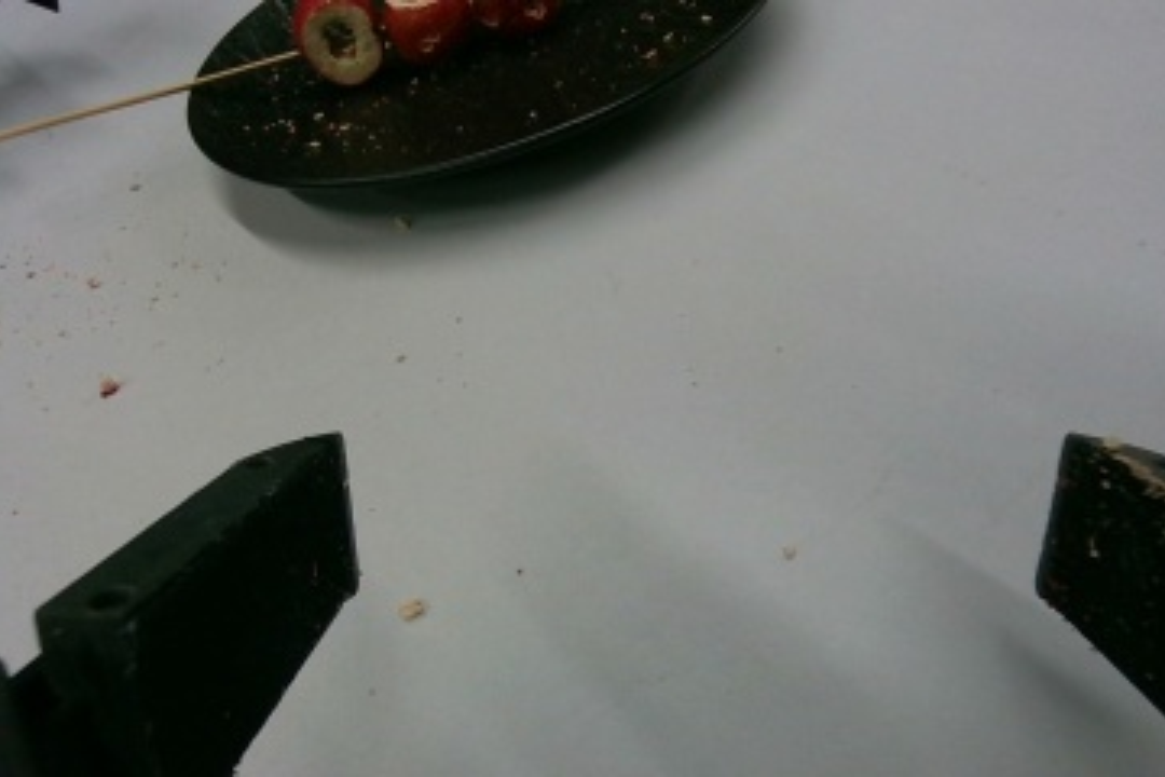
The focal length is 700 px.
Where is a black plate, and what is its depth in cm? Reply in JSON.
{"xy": [299, 134], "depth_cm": 22.1}
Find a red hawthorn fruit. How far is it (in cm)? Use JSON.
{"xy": [347, 37], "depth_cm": 23.5}
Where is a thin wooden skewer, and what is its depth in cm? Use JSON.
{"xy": [27, 127], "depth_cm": 30.5}
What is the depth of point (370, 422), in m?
0.159
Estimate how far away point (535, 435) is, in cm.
14.7
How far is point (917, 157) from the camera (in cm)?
17.6
